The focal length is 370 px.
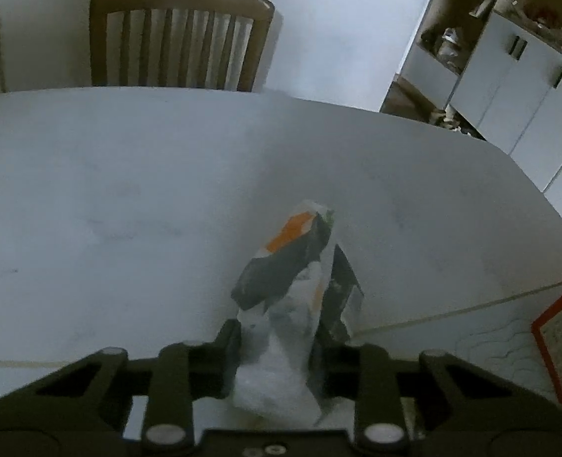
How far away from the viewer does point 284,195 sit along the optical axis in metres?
0.32

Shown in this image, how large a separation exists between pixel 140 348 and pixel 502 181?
0.51m

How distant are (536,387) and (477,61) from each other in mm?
2520

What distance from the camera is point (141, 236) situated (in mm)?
246

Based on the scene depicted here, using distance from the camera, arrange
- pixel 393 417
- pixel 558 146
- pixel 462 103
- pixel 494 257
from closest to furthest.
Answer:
pixel 393 417
pixel 494 257
pixel 558 146
pixel 462 103

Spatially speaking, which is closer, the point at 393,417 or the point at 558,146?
the point at 393,417

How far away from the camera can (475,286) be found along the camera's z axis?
0.996ft

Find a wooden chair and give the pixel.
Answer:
(180,36)

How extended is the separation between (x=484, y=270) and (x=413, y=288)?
0.10 meters

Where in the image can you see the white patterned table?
(86, 200)

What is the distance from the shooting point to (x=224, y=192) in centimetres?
29.9

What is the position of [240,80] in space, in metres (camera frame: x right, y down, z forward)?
(-0.111, -0.404, 0.949)

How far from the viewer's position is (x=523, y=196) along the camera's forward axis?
0.45 m

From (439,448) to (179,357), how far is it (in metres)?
0.07

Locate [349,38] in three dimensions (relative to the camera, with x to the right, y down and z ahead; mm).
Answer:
(215, -599, 1037)

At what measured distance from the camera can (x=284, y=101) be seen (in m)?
0.43

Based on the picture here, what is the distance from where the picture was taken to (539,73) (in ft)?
5.29

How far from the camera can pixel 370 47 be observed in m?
1.07

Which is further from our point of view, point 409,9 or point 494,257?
point 409,9
